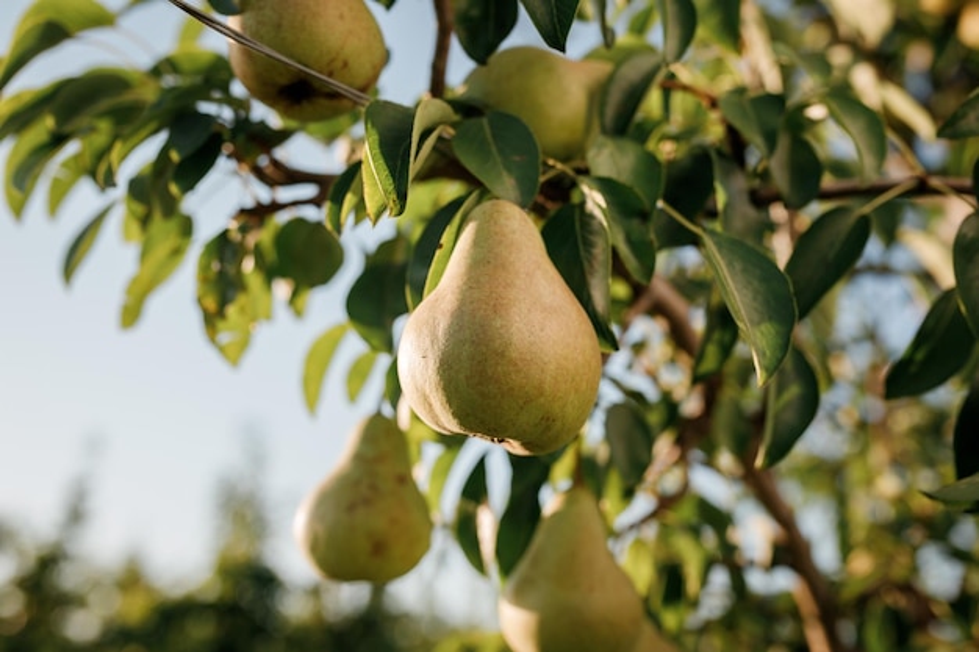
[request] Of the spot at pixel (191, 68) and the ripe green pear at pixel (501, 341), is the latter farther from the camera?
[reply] no
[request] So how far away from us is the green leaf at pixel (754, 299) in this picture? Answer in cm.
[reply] It's about 56.5 cm away.
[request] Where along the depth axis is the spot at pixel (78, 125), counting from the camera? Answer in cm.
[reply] Depth: 71.3 cm.
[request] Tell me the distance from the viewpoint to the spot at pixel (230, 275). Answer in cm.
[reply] I'd say 72.0 cm.
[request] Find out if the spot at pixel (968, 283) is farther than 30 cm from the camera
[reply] yes
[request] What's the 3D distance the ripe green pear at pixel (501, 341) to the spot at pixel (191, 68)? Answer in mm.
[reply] The distance is about 320 mm.
